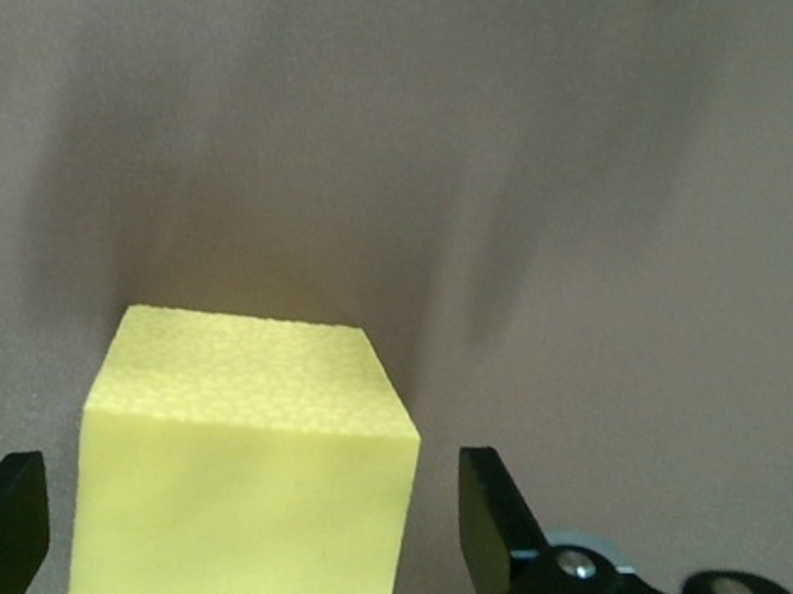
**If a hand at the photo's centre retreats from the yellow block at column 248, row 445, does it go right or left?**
Right

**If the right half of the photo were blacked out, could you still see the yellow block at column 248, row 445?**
Yes

